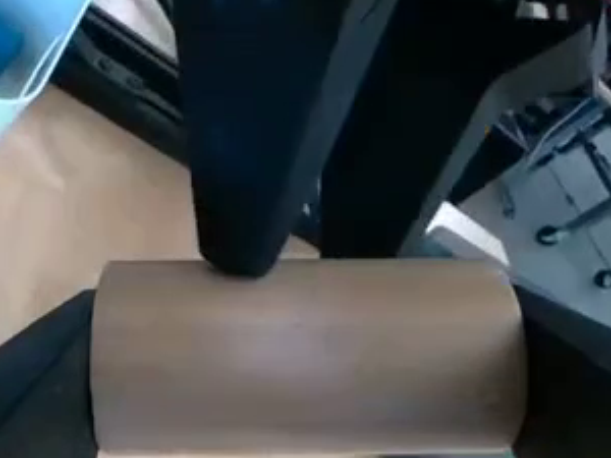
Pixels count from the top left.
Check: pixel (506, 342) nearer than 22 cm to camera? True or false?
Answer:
True.
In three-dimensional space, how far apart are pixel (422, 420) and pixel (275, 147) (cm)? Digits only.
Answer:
4.3
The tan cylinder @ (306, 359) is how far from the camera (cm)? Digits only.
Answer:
9.1
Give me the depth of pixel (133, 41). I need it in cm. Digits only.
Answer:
39.9
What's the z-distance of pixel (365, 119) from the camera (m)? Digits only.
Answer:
0.148
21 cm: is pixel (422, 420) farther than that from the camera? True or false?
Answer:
False.
